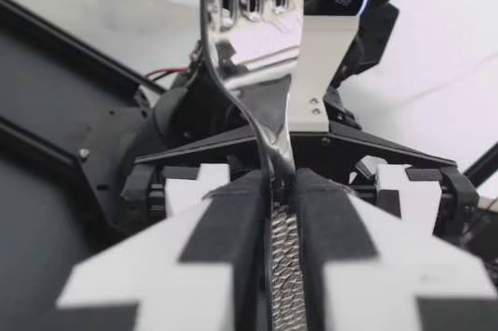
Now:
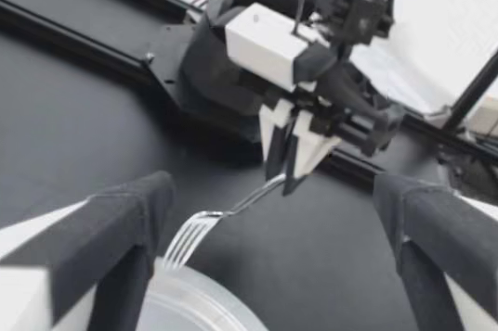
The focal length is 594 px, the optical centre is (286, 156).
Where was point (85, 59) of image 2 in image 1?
[6, 149]
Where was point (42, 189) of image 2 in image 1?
out of view
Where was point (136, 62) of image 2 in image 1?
[66, 158]
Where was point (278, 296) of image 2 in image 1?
out of view
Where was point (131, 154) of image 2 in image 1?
[43, 283]
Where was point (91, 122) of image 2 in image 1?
out of view
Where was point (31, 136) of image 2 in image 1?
out of view
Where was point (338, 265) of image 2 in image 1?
out of view
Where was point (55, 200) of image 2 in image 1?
out of view
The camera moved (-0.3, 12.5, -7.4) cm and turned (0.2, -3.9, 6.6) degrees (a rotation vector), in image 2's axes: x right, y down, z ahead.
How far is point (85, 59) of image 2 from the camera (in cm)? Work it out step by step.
In image 1: (6, 149)
Lens distortion: small
Without the rotation = (6, 149) rotated by (-0.2, 3.9, -6.6) degrees = (55, 180)
Parallax in y = 180 - 59 = 121 px
Pixels from centre = 180 - 156 = 24 px
Depth = (focal length × move down - pixels from centre × move ahead) / parallax = (594 × 12.5 - 24 × (-7.4)) / 121 = (7425 - (-177.6)) / 121 = 7602.6 / 121 = 62.8 cm
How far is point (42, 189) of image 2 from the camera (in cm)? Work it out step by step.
In image 1: out of view, so can't triangulate
Estimated depth ≈ 48.5 cm
